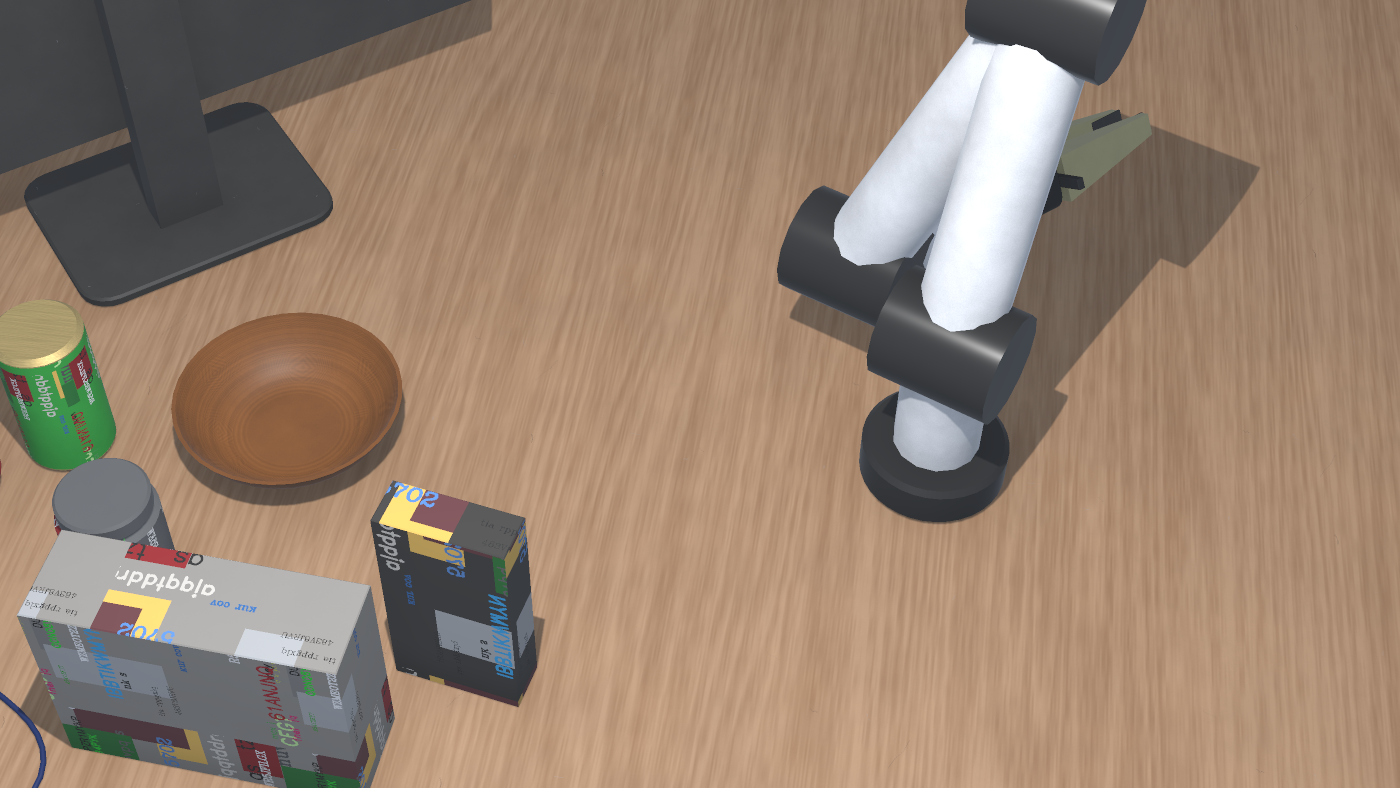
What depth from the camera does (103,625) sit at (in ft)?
3.964

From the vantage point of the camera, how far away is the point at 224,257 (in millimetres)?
1623

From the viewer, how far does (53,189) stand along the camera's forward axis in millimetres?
1668

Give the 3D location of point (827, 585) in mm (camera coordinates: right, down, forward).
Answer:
(91, 137, 1427)

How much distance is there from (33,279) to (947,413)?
750 mm

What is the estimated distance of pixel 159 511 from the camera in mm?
1338

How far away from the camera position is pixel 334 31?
163.9cm

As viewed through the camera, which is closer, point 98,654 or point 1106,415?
point 98,654

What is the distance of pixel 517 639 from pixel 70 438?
1.286 ft

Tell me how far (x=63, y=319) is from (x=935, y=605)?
25.66 inches

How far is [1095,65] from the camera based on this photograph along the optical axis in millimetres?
1232

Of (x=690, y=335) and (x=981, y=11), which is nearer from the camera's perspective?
(x=981, y=11)

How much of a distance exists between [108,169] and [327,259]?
0.710 feet

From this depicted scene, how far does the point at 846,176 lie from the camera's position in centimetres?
171.0

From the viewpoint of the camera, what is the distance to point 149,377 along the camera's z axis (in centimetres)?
154.6

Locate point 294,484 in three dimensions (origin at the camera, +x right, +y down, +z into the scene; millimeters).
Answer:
(-290, 65, 1429)

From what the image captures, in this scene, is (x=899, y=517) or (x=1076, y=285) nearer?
(x=899, y=517)
